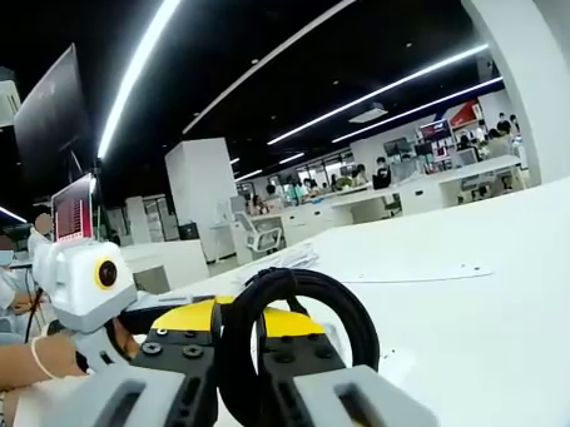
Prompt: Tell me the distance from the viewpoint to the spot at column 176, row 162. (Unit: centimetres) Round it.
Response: About 464 cm.

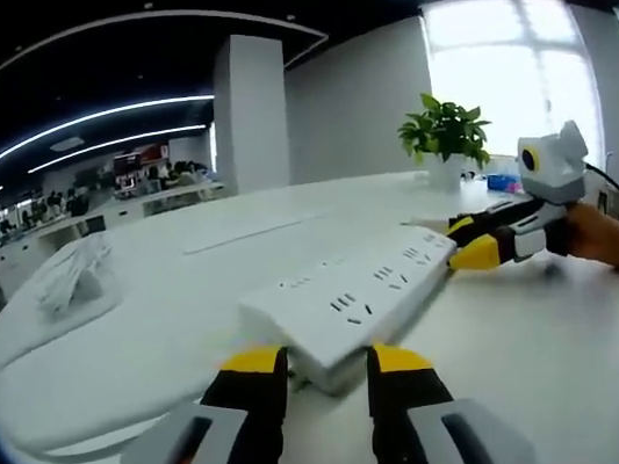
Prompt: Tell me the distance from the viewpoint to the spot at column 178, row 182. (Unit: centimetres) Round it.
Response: About 269 cm.

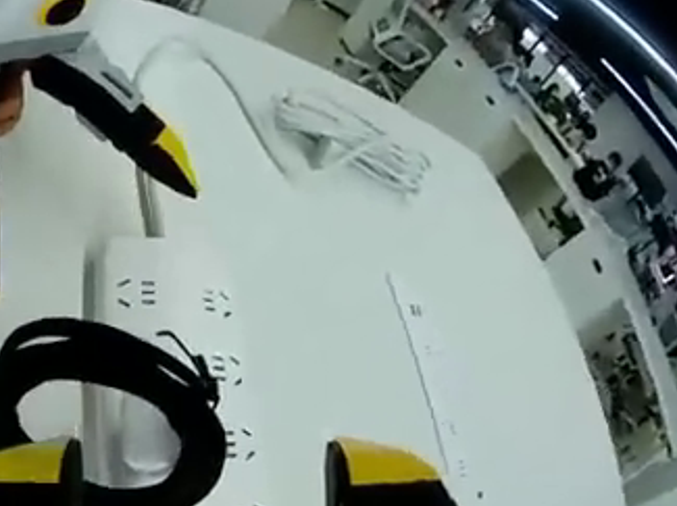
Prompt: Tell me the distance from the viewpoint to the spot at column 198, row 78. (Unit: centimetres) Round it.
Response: About 47 cm.

